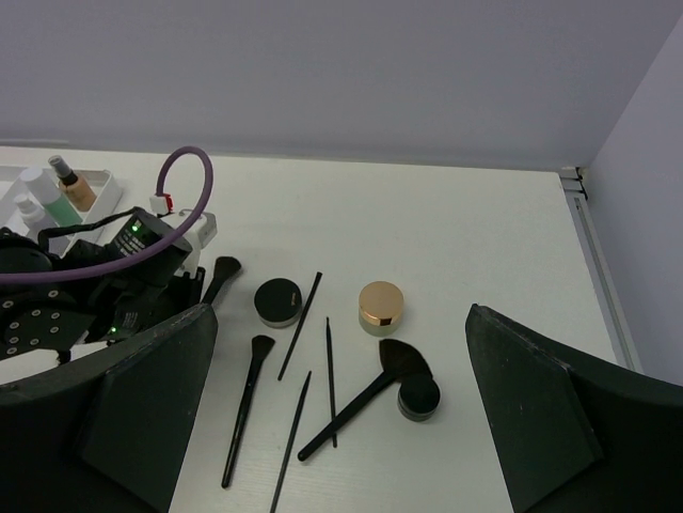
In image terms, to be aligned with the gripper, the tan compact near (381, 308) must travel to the left.
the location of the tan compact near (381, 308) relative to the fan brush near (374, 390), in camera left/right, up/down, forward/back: 11 mm right, 93 mm up and 23 mm forward
